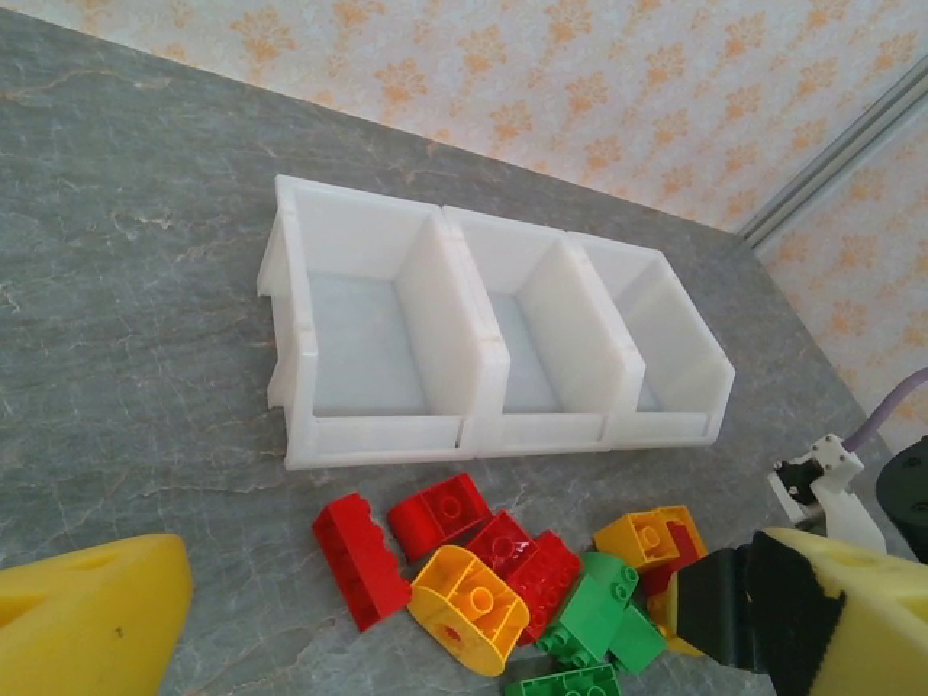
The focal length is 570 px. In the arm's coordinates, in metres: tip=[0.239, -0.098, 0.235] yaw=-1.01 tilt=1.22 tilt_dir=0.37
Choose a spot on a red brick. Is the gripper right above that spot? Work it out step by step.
Red brick: pixel (360, 557)
Spot straight below the gripper: below the picture
Gap right in the picture ≈ 0.042 m
Gap up in the picture ≈ 0.076 m
Picture right, in the arm's axes = (cos(yaw), sin(yaw)) = (cos(-1.01), sin(-1.01)) = (0.532, -0.847)
Picture up, in the arm's axes = (-sin(yaw), cos(yaw)) = (0.847, 0.532)
Move = gap right × picture right + gap up × picture up = 0.042 × (0.532, -0.847) + 0.076 × (0.847, 0.532) = (0.087, 0.005) m
Target = tip + move = (0.239, -0.098) + (0.087, 0.005) = (0.326, -0.093) m
Distance to move = √(0.087² + 0.005²) = 0.087 m
Lined up (within 0.02 m)? 0.087 ≥ 0.02, so no
